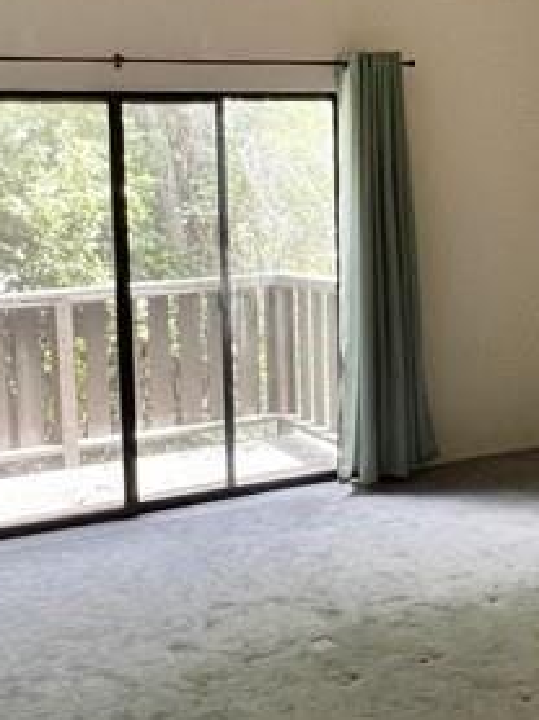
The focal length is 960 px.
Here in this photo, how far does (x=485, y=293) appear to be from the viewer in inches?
199

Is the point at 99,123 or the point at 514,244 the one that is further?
the point at 514,244

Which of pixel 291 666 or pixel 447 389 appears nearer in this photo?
pixel 291 666

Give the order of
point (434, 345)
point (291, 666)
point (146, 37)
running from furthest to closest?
point (434, 345) → point (146, 37) → point (291, 666)

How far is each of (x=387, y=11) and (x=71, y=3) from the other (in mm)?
1569

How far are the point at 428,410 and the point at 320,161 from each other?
1.37 metres

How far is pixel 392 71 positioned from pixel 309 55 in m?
0.40

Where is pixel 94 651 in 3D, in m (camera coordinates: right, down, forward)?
(-0.56, 0.92, 3.17)

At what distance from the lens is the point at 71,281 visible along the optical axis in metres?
4.45

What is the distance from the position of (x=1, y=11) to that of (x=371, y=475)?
107 inches

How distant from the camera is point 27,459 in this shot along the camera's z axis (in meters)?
4.76

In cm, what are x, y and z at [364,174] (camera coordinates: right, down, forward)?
(44, -87, 441)

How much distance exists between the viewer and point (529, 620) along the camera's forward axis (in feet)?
10.8

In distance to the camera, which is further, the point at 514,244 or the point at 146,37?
the point at 514,244

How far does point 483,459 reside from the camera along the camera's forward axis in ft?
16.8

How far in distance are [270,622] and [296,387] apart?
6.72 feet

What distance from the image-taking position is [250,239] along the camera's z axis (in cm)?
471

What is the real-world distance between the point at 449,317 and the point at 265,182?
3.93 feet

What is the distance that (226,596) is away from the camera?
355cm

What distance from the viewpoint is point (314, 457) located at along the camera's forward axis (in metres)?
5.16

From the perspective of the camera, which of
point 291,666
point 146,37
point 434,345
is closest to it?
point 291,666

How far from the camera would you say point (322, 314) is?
16.5 feet

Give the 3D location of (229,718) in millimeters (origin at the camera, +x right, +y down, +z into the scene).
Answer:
(-112, 973, 2756)
